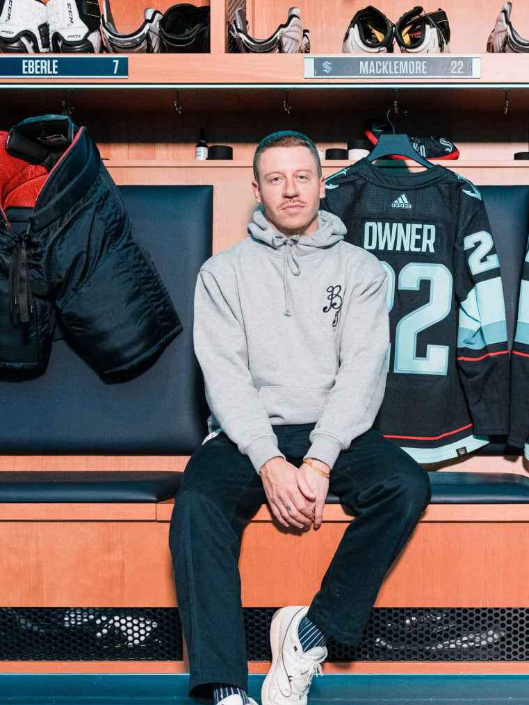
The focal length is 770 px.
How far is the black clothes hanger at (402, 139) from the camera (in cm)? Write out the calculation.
Endpoints: (367, 157), (424, 157)
Actual size ≈ 15.6 cm
Size in the image = 424 - 367 = 57 px
Distance = focal length · actual size / size in the image = 770 · 15.6 / 57 = 210.7 cm
